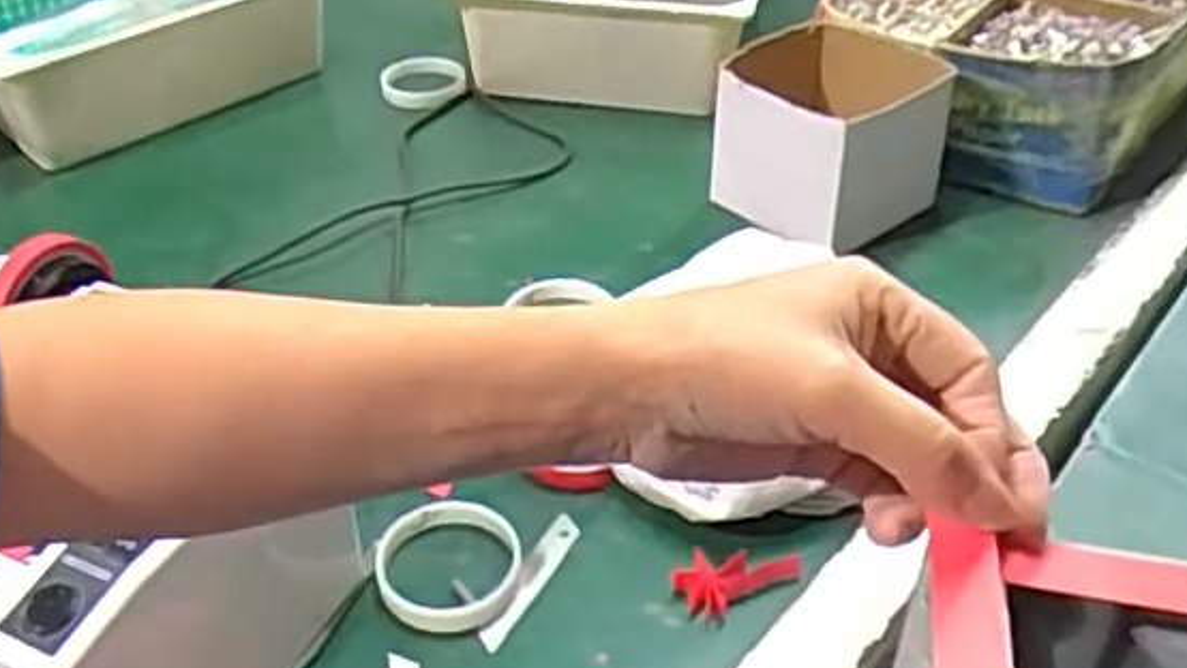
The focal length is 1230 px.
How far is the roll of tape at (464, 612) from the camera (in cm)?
71.5
